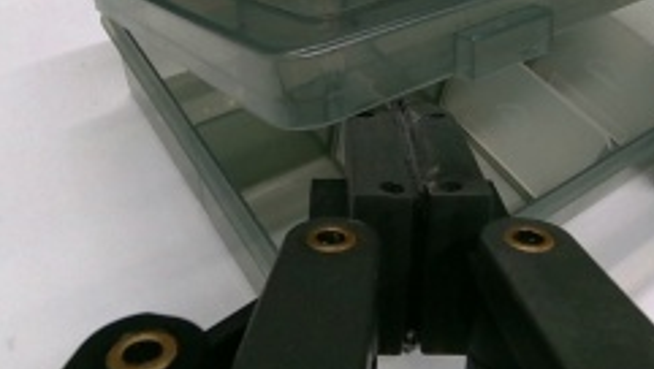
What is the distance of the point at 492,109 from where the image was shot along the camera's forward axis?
19.6cm

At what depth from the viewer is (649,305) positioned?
0.591 feet

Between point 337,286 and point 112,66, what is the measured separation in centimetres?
18.6

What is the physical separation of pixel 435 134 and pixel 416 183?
14 mm

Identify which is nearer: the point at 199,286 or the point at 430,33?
the point at 430,33

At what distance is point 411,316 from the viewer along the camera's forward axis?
0.088m

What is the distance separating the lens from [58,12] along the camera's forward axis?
9.44 inches

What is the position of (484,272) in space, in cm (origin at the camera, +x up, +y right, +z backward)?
(-1.1, 2.0, -7.4)

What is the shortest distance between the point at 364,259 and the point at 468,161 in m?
0.027

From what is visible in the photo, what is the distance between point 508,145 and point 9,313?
0.517 feet

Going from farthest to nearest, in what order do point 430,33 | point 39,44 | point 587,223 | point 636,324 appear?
point 39,44 → point 587,223 → point 430,33 → point 636,324

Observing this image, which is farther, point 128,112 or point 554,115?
point 128,112

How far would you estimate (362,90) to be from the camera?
0.299 ft

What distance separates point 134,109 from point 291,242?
0.155 m

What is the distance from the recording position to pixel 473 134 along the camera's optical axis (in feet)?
0.689

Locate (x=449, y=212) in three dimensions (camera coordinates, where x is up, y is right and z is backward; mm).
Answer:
(-4, 17, -80)

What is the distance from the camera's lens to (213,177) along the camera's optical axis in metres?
0.146

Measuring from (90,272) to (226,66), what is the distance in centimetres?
9.9

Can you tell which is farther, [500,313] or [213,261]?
[213,261]

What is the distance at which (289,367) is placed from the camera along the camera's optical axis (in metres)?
0.056

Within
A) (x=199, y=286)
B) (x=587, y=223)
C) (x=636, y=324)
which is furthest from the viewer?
(x=587, y=223)

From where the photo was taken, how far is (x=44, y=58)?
0.223 meters

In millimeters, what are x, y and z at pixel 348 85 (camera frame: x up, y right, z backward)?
(15, 3, -90)
